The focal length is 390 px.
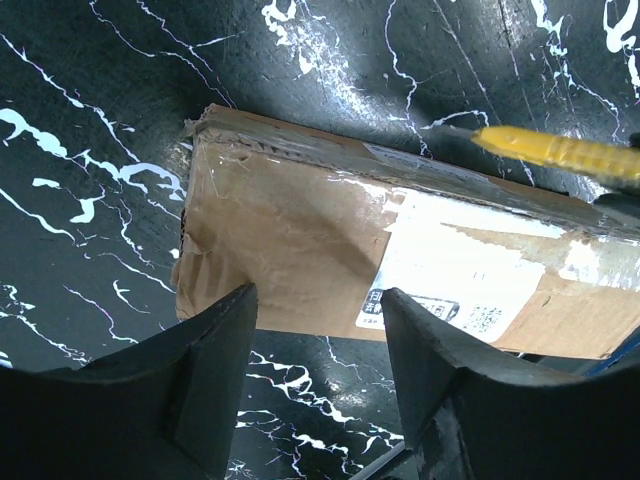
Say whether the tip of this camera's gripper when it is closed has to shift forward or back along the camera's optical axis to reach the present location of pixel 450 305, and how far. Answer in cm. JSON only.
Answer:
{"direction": "forward", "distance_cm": 2.0}

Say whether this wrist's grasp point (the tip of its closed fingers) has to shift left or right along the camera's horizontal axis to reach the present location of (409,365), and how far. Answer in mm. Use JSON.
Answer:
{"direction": "right", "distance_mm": 26}

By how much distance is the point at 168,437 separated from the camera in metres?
0.071

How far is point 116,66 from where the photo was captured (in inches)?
6.56

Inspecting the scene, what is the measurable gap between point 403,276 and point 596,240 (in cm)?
8.9

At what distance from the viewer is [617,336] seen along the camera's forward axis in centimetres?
20.6

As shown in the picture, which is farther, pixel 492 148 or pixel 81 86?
pixel 81 86

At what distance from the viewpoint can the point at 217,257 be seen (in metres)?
0.138

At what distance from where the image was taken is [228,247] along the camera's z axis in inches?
5.41

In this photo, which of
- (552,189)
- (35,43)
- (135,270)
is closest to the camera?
(35,43)

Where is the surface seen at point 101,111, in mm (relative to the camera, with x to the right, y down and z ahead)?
(-99, -59, 173)

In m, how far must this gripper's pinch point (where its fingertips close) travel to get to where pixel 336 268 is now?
0.012

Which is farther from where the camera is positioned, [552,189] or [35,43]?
[552,189]

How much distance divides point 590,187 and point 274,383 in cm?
25.0

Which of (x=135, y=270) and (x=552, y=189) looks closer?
(x=135, y=270)

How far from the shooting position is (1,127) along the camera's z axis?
6.62 inches

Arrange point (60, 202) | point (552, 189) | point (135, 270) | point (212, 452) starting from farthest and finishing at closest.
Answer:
point (552, 189)
point (135, 270)
point (60, 202)
point (212, 452)

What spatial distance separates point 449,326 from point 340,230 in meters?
0.056

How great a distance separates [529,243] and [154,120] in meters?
0.175

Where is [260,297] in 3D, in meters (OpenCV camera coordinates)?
(-0.023, 0.021, 0.150)

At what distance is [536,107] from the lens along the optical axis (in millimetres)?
217

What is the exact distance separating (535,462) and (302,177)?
101 millimetres

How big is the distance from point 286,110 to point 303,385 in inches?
7.51

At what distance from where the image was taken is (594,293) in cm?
18.4

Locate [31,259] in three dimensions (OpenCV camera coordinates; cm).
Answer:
(-14.9, 0.8, 19.8)

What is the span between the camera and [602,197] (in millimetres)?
119

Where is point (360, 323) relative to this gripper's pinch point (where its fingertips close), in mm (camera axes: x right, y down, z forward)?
(18, 15, 17)
